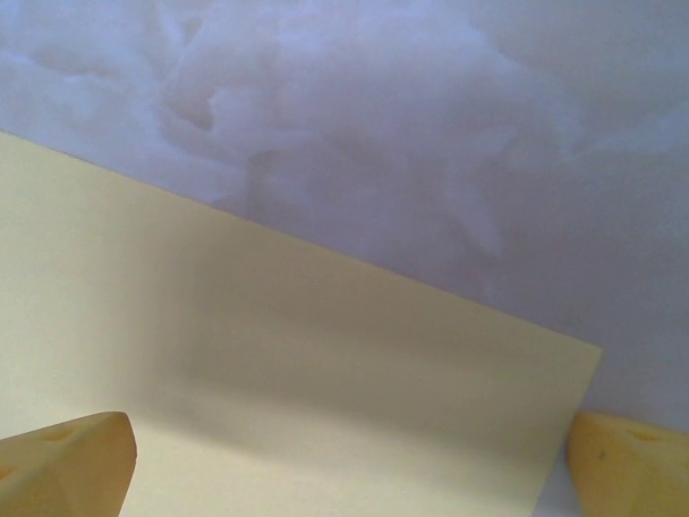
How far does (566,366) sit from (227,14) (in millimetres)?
107

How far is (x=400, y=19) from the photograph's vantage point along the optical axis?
95 millimetres

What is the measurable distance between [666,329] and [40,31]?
158mm

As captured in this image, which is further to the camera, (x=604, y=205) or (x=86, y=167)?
(x=86, y=167)

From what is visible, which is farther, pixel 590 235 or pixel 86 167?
pixel 86 167

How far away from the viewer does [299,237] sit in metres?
0.101

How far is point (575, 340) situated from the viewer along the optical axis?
0.301 feet

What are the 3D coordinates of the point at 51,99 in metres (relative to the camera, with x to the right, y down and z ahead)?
(-0.073, -0.040, 0.111)

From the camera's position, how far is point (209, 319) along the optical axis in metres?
0.107

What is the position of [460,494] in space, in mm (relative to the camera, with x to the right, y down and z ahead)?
(26, 53, 98)

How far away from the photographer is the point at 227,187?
10.4cm

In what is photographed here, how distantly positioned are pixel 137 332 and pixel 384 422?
0.211 feet

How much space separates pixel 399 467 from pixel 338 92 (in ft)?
0.279

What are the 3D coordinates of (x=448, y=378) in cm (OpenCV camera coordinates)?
(2.3, 2.6, 9.7)

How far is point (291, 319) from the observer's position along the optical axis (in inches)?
4.05

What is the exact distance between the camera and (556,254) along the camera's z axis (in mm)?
92

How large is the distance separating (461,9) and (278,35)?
1.56 inches

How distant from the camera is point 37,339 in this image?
0.381 ft

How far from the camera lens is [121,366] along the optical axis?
11.2cm

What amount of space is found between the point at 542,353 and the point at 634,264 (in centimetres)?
2.6
